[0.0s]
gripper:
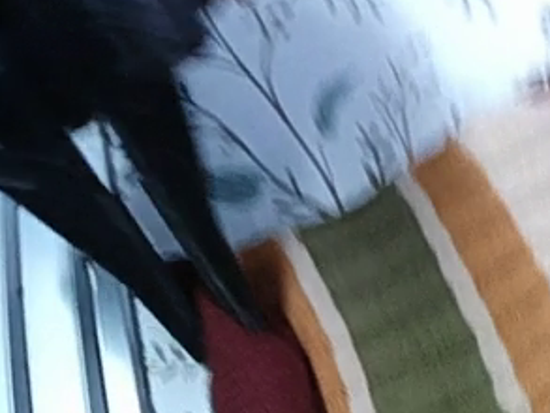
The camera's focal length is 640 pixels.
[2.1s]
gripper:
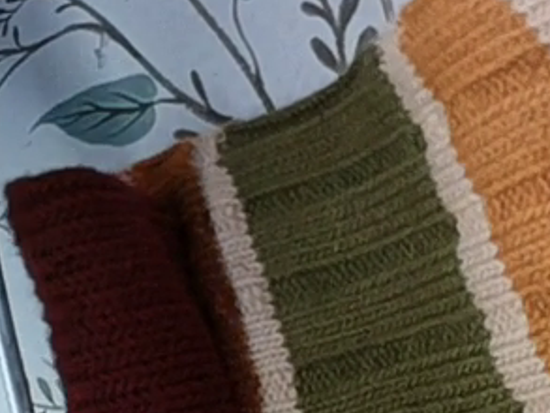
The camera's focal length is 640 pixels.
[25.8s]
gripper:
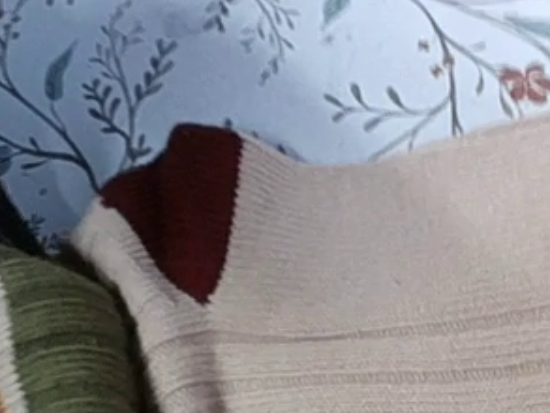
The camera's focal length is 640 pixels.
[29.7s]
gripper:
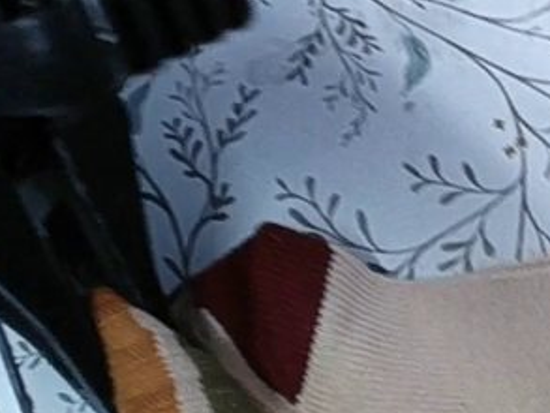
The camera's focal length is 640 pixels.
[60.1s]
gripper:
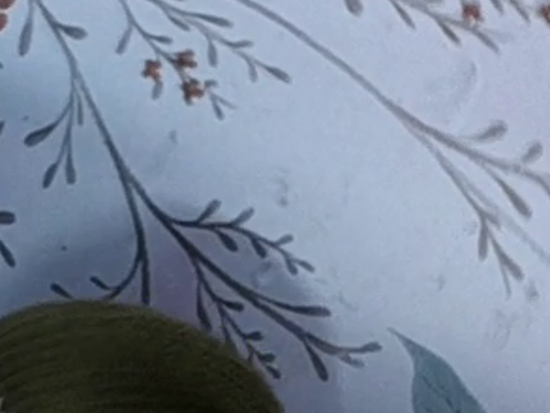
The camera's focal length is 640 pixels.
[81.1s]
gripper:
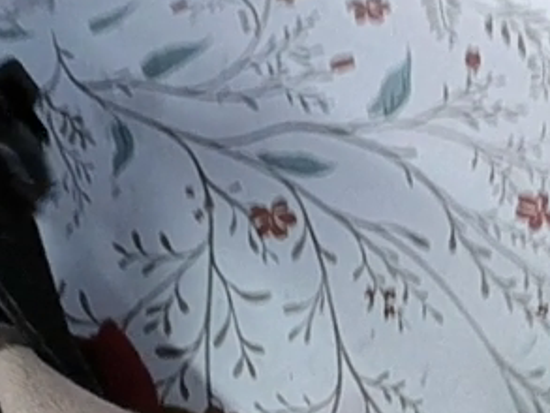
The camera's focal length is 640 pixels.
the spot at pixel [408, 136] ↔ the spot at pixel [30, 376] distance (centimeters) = 14.4
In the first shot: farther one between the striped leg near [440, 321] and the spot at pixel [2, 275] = spot at pixel [2, 275]
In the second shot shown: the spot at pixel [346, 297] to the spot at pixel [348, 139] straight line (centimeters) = 2.1
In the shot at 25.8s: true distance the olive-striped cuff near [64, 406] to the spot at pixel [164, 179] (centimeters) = 6.5
